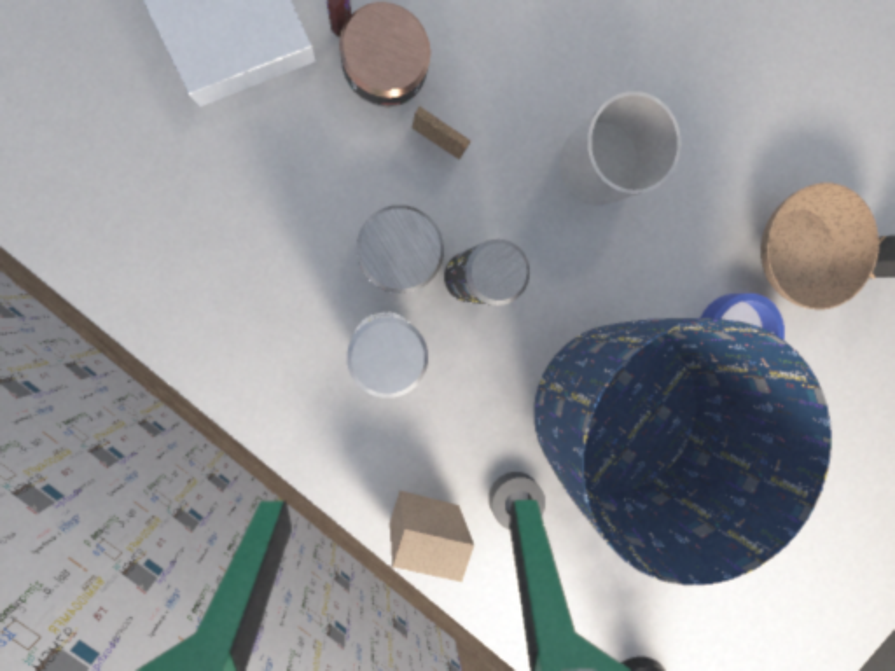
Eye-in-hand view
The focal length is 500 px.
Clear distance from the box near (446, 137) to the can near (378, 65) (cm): 2
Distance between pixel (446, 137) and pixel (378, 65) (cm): 9
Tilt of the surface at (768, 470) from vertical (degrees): 3
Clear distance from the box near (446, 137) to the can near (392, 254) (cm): 7
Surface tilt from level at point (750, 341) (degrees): 88
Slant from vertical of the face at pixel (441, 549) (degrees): 90
